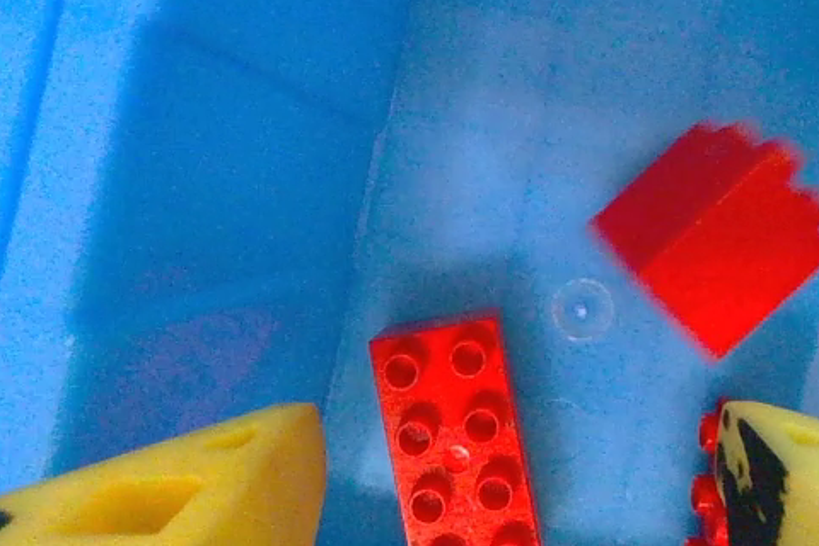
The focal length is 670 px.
To line up with the blurred red brick @ 717,234, should the gripper sidestep left or right?
right
Horizontal direction for moving the blurred red brick @ 717,234 to the flat red brick @ 458,456? (left/right)
left
Picture-wise, is the blurred red brick @ 717,234 up or down from the flat red brick @ 458,456?
up
Is a 3 cm forward movement of the gripper going to overshoot the flat red brick @ 458,456 with the fingertips?
no
